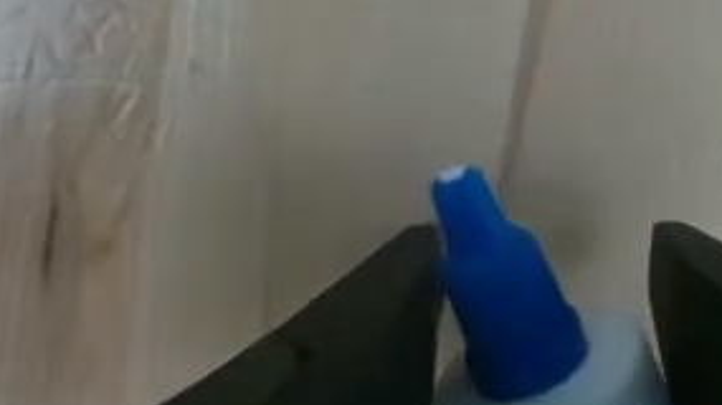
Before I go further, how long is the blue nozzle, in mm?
26
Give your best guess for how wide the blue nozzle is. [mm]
12
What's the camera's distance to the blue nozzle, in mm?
90
